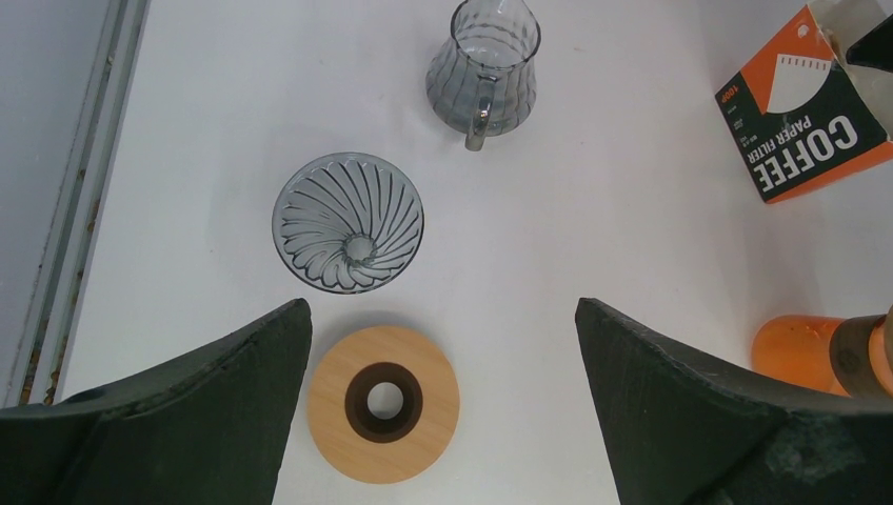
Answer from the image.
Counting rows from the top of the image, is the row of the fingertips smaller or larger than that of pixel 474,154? The row number is larger for the fingertips.
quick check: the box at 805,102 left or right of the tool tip My answer: right.
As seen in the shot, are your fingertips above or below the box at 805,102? The fingertips appear below the box at 805,102 in the shot.
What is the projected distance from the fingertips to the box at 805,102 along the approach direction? 26.7 centimetres in the pointing direction.
